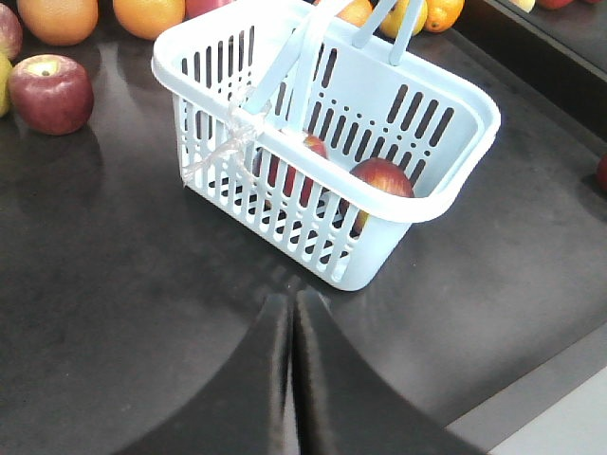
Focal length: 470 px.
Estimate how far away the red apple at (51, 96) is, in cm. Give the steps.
True size ~ 8.4 cm
Edges: (41, 55), (61, 134)
Apparent size = sqrt((61 - 41)**2 + (134 - 55)**2) = 81 px
Distance = focal length * true size / apparent size = 470 * 8.4 / 81 = 48.7 cm
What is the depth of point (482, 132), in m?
0.406
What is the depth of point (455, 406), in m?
0.389
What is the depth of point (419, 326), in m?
0.433
